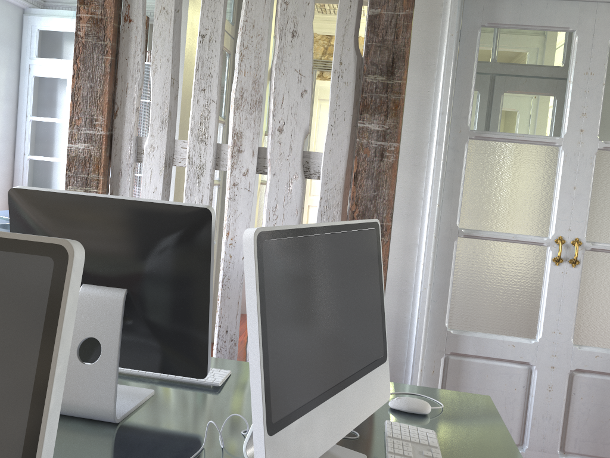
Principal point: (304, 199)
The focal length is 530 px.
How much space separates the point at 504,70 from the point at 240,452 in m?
1.79

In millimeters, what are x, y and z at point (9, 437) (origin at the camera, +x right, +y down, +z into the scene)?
(-310, 249, 552)

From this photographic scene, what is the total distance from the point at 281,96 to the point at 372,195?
0.58 meters

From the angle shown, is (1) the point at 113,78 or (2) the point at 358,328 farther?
(1) the point at 113,78

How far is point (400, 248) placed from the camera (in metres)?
2.19

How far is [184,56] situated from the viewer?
2591mm

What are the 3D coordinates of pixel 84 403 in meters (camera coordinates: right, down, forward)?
(-0.47, 0.43, 1.12)

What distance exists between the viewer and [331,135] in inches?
88.6

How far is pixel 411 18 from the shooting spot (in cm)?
215

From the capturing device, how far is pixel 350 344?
3.52 feet

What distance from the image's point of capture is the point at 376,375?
1.16 metres

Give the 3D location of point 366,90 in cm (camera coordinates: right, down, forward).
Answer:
(25, -45, 218)

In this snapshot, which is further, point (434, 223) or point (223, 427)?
point (434, 223)

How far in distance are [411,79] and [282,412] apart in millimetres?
1616

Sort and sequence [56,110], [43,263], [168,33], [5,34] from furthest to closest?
1. [56,110]
2. [5,34]
3. [168,33]
4. [43,263]

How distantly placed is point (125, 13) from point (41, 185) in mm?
4582

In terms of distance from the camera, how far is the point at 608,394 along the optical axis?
217 centimetres

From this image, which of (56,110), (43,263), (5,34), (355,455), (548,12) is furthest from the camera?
(56,110)

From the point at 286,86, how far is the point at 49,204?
129cm

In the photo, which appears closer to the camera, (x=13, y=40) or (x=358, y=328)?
(x=358, y=328)

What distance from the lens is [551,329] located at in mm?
2177

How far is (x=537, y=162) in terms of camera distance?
2170mm

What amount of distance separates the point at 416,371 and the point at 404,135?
3.20ft
